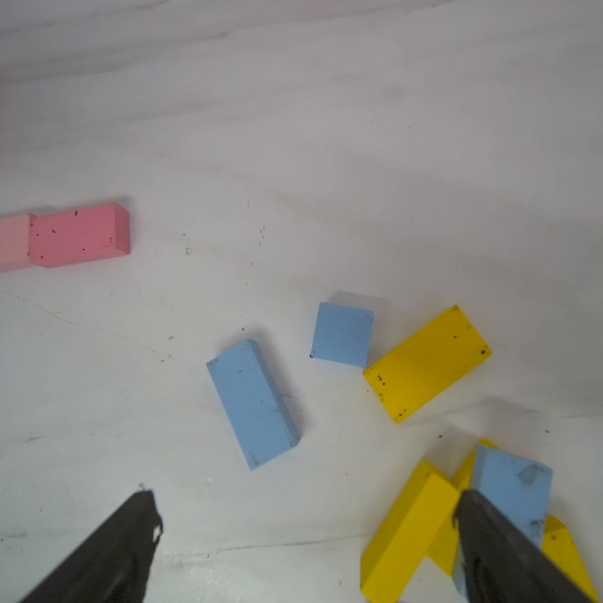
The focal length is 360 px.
<question>In the camera view, which side of the tilted yellow block seen at (x=408, y=532), left or right, faces away from the gripper?</question>
<answer>right</answer>
<question>In a mirrored copy of this image, which would be further left, the blue block seen at (x=512, y=486) or the tilted yellow block seen at (x=408, y=532)?</question>
<answer>the blue block</answer>
<question>In the camera view, which side of the blue block seen at (x=512, y=486), right or left, faces away from the gripper?</question>
<answer>right</answer>
<question>If the robot must leave behind whichever item appears nearer the top of the photo, which of the blue square or the tilted yellow block seen at (x=408, y=532) does it take?</question>
<answer>the tilted yellow block</answer>
